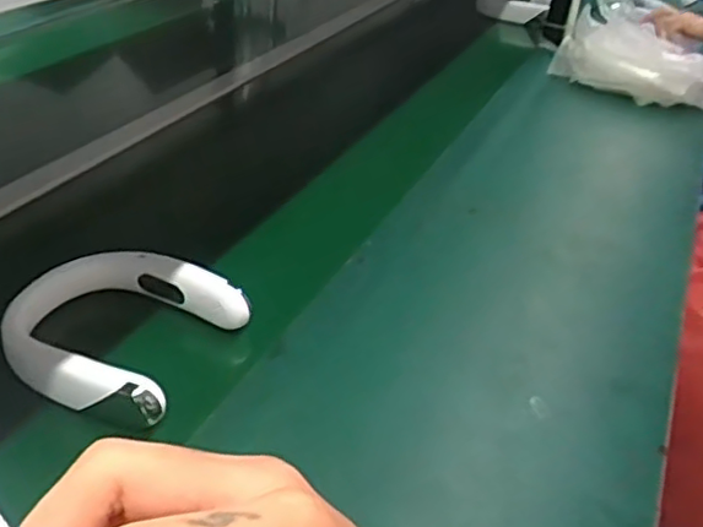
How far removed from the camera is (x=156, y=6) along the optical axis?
1.881 metres

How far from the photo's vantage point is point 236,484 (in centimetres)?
19.6

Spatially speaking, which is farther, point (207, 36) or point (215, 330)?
point (207, 36)

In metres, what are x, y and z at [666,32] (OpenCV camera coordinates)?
(0.758, -0.556, 1.740)

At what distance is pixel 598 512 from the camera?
60.9 cm

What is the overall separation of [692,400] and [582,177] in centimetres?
39.1

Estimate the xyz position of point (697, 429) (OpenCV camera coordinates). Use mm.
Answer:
(551, 265, 1152)

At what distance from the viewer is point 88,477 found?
18.5 centimetres

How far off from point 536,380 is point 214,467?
0.587 m

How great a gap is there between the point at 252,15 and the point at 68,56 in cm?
99.5

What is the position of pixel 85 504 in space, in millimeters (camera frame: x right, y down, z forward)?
(-67, 60, 182)

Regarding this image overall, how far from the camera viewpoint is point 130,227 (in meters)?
1.432

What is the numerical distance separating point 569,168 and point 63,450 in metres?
0.840

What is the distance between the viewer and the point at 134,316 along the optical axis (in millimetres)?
790

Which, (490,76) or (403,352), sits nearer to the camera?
(403,352)

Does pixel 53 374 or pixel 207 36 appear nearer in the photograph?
pixel 53 374

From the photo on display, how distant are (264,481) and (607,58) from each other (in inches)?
55.71

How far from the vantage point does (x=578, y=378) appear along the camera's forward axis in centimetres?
74.0

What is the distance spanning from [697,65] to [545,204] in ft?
1.902

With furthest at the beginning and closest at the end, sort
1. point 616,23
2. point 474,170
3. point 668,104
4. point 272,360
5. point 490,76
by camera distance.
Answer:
point 616,23, point 490,76, point 668,104, point 474,170, point 272,360

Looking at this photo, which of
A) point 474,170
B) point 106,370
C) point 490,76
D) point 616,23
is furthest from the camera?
point 616,23

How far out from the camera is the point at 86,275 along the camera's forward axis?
2.452 ft

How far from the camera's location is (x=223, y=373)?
2.613ft
